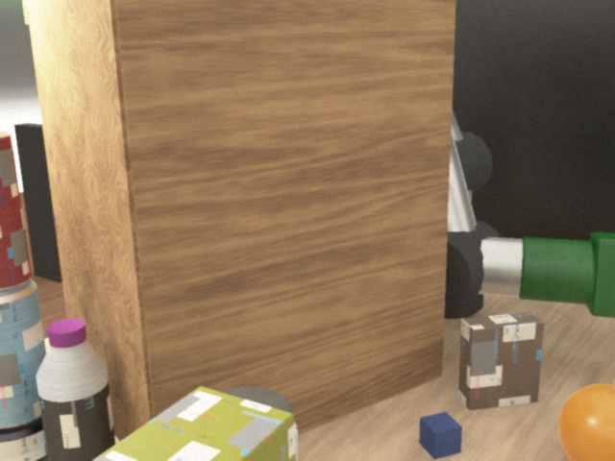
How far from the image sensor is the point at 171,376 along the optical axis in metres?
0.55

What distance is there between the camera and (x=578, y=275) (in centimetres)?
71.9

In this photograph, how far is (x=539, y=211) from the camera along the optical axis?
1.13 meters

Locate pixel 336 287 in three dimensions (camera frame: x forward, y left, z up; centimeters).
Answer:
(62.6, -2.7, -5.3)

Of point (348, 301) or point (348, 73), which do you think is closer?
point (348, 73)

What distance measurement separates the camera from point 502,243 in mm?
755

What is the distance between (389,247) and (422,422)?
16.3 cm

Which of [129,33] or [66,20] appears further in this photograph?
[66,20]

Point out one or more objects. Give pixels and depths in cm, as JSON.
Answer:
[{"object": "cube", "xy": [440, 435], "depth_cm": 59.2}, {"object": "bottle", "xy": [74, 396], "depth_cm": 55.2}]

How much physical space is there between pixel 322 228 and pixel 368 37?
16.9 centimetres

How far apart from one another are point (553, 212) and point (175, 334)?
78.0 centimetres

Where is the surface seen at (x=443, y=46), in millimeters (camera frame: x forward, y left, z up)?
(637, -127, 172)

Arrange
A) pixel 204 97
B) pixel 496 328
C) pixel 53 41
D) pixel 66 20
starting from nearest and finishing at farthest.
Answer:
pixel 204 97 < pixel 66 20 < pixel 53 41 < pixel 496 328

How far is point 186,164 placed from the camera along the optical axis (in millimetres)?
513

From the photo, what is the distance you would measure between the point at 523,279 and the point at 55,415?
484 millimetres

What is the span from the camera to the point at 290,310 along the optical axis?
601 millimetres

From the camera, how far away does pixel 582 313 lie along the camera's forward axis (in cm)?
89.8

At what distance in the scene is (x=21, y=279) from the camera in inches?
22.87
